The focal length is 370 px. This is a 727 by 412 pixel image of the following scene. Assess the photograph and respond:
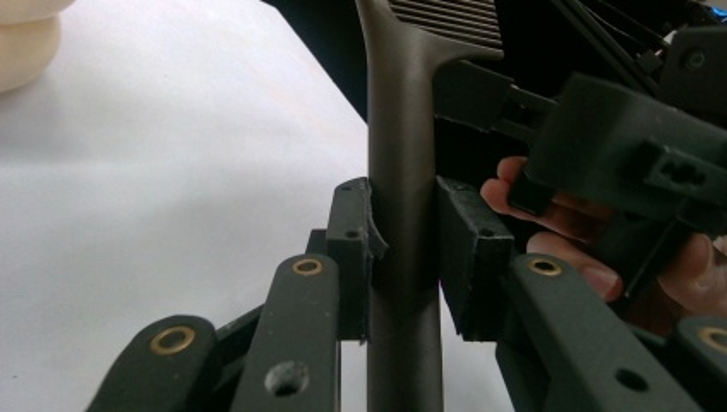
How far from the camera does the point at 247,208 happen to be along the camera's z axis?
0.667 ft

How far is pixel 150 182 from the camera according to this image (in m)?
0.17

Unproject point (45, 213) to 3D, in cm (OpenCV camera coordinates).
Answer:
(-11.1, 0.3, 12.9)

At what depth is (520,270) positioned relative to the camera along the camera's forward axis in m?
0.07

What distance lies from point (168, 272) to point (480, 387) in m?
0.21

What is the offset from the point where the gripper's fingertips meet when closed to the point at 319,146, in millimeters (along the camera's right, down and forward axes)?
(-46, -56, 199)

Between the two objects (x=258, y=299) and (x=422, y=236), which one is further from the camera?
(x=258, y=299)

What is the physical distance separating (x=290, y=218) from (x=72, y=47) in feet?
0.47

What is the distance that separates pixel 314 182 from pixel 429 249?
187 mm

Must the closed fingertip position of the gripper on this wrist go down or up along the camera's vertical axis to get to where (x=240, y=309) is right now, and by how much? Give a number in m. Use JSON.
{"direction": "down", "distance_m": 0.039}

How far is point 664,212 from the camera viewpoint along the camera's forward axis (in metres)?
0.09

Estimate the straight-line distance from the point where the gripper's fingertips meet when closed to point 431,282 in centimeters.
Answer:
2.6

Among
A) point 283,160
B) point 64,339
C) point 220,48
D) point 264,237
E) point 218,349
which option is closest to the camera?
point 218,349

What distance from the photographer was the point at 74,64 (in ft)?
0.59

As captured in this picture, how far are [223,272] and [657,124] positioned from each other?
16.0 cm

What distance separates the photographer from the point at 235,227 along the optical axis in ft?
0.62

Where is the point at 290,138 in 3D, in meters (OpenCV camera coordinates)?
(-0.055, -0.052, 0.286)

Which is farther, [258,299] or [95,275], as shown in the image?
[258,299]

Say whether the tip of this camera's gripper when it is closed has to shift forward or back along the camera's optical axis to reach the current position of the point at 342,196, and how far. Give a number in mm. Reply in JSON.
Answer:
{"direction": "back", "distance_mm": 22}

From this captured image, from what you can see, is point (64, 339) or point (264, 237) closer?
point (64, 339)

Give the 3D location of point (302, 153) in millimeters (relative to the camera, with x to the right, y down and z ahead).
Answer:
(-45, -39, 283)

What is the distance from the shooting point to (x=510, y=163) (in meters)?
0.18

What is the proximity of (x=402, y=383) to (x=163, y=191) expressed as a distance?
0.14 meters

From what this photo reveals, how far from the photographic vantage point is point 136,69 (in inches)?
8.35

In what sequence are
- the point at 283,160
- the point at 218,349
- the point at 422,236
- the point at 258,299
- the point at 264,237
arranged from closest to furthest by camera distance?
the point at 218,349 → the point at 422,236 → the point at 258,299 → the point at 264,237 → the point at 283,160

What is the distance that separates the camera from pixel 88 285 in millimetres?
124

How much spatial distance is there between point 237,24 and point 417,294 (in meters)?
0.36
